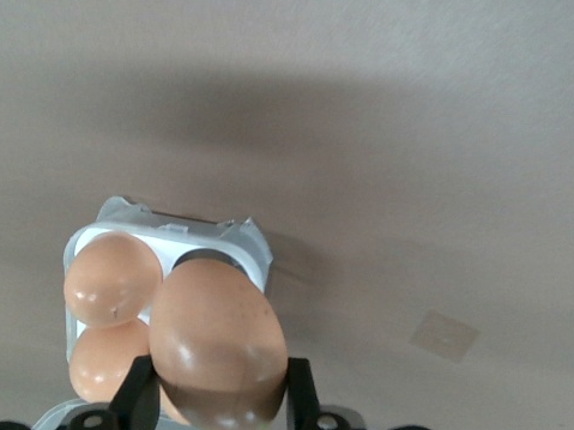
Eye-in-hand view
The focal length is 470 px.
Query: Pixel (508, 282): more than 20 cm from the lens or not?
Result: Yes
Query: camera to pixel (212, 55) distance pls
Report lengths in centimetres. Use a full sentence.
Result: In this image, the depth of pixel (212, 55) is roughly 22.1 cm.
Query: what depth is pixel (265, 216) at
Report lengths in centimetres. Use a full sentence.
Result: Pixel (265, 216) sits 24.4 cm from the camera.
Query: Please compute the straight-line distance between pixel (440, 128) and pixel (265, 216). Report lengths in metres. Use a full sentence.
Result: The distance from pixel (440, 128) to pixel (265, 216) is 0.095 m.
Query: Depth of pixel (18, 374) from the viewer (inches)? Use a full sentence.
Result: Relative to the camera, pixel (18, 374) sits at a depth of 11.8 in.
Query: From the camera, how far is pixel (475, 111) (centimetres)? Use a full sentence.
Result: The depth of pixel (475, 111) is 21.7 cm.
